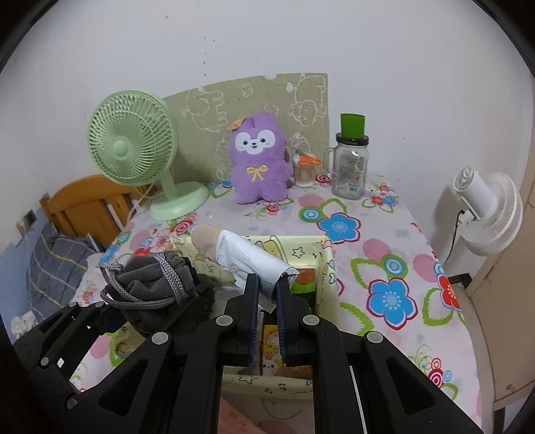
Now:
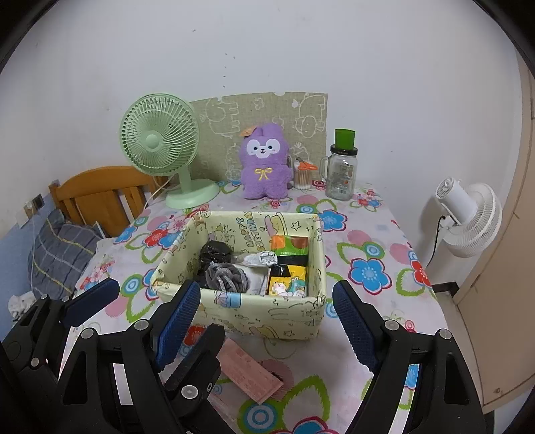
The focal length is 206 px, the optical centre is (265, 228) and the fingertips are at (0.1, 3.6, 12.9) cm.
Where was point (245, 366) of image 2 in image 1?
[239, 430]
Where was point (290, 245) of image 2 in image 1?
[291, 281]
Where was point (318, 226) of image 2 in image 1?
[330, 256]
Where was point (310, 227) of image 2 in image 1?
[317, 253]
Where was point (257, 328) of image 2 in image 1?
[254, 394]
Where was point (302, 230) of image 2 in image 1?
[307, 258]
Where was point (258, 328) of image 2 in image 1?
[256, 394]
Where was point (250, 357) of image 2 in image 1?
[247, 419]
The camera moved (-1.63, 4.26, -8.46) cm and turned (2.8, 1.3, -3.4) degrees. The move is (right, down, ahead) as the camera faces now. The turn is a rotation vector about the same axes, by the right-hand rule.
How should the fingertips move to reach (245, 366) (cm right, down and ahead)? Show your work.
Match in image 1: (239, 430)
Lens distortion: too large to triangulate
Depth: about 20.2 cm
Right of the camera: about -2.4 cm
Down from the camera: about 16.3 cm
From the fingertips = (right, down, depth) - fingertips = (-2.4, 16.3, 20.2) - (0.1, 3.6, 12.9) = (-2.5, 12.7, 7.3) cm
Would the fingertips close on that exact spot? no
